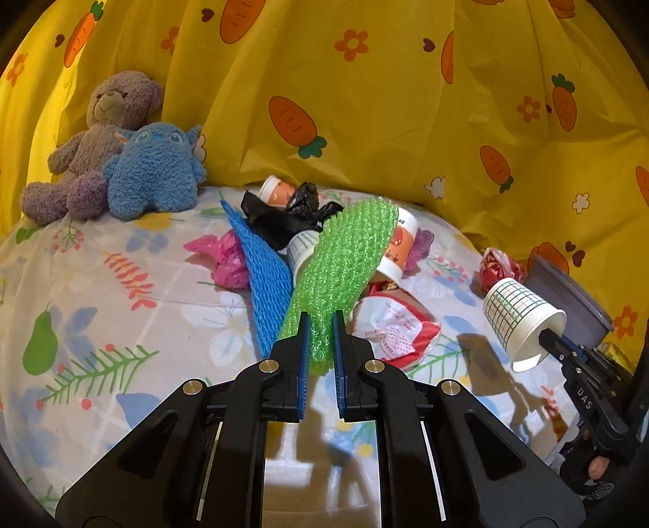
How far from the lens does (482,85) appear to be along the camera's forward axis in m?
0.43

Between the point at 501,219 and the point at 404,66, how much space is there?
0.55 meters

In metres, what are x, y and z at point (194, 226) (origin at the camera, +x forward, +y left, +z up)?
(0.338, 0.191, 0.050)

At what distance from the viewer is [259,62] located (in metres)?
0.31

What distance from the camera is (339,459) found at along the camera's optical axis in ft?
0.41

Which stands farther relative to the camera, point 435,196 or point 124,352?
point 435,196

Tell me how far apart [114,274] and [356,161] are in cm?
49.3

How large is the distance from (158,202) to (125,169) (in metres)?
0.09

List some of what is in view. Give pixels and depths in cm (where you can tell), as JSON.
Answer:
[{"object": "bed", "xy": [122, 325], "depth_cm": 16.8}, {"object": "green foam net", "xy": [341, 260]}]

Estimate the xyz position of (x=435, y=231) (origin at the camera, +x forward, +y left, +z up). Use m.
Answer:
(0.472, -0.235, 0.057)

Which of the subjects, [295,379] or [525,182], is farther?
[525,182]

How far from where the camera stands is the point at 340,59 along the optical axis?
40.2 cm

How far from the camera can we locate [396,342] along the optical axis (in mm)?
190

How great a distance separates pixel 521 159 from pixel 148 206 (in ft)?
3.03

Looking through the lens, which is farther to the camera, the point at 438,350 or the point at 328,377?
the point at 438,350

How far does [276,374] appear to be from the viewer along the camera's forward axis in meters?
0.07

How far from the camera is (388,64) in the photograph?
1.191 feet

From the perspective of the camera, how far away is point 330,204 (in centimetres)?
33.3
